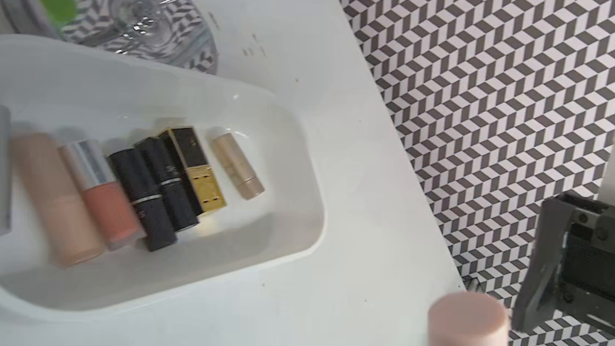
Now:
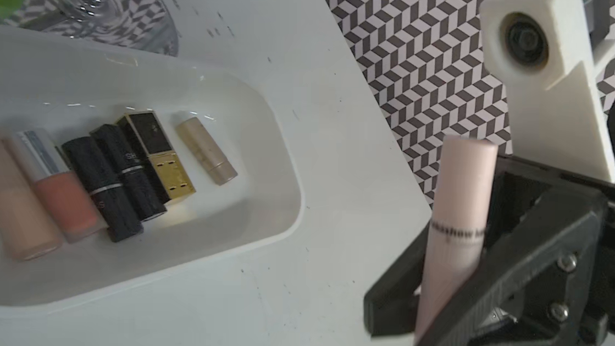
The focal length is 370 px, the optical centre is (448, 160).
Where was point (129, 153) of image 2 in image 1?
[169, 166]
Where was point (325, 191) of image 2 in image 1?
[342, 210]
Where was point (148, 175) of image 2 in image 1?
[185, 188]
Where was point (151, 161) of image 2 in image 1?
[188, 174]
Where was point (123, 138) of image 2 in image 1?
[164, 151]
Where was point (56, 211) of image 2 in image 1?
[102, 219]
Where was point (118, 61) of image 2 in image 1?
[168, 79]
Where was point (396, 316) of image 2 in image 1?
moved
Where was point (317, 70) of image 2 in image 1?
[339, 91]
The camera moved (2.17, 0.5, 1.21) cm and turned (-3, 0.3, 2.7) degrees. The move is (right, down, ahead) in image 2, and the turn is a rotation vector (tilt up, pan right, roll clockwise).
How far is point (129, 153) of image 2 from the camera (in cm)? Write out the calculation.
Same point in image 1: (169, 166)
Lens distortion: small
Corrected for the turn = (169, 166) rotated by (3, -0.3, -2.7) degrees = (166, 160)
Disparity in x = 166 − 129 = 37 px
Pixels from centre = 166 − 448 = -282 px
Depth = (focal length × move right − pixels from centre × move ahead) / disparity = (370 × 2.17 − (-282) × 1.21) / 37 = (802.9 − (-341.22)) / 37 = 1144.12 / 37 = 30.9 cm
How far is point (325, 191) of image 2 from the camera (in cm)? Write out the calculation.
Same point in image 1: (342, 210)
Lens distortion: small
Corrected for the turn = (342, 210) rotated by (3, -0.3, -2.7) degrees = (343, 195)
Disparity in x = 343 − 325 = 18 px
Pixels from centre = 343 − 448 = -105 px
Depth = (focal length × move right − pixels from centre × move ahead) / disparity = (370 × 2.17 − (-105) × 1.21) / 18 = (802.9 − (-127.05)) / 18 = 929.95 / 18 = 51.7 cm
